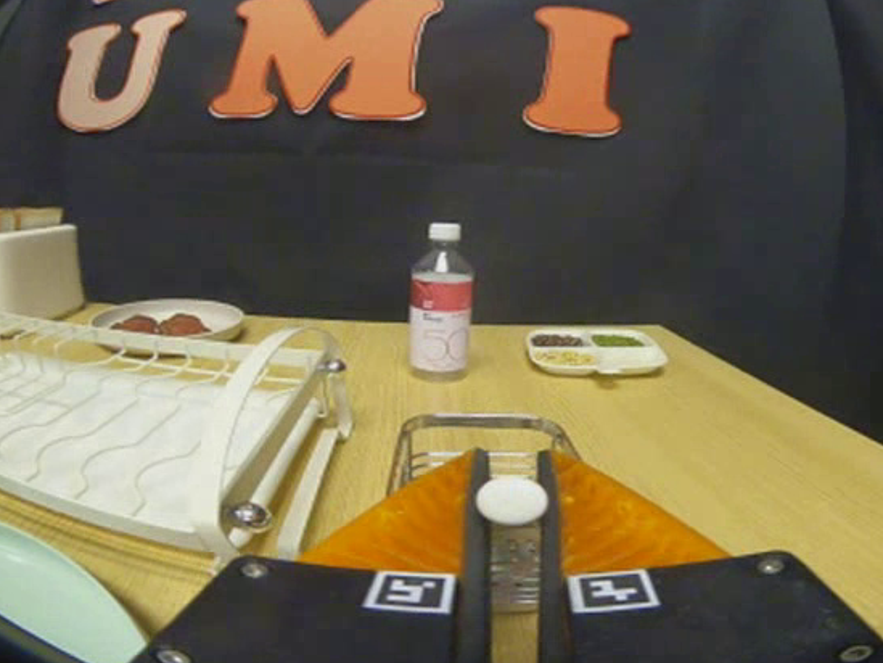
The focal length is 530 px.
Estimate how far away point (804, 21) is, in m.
0.717
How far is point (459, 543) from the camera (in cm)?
9.1
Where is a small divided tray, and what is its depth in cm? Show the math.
Location: (597, 350)
Endpoints: (526, 353), (665, 353)
Apparent size = 665 − 526 = 139 px
Physical size ≈ 16.9 cm
Depth = focal length × physical size / apparent size = 530 × 16.9 / 139 = 64.4 cm
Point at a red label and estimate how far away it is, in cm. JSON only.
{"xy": [439, 301], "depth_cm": 51.3}
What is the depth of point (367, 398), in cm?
48.5
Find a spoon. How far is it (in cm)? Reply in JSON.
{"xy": [513, 502], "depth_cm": 10.5}
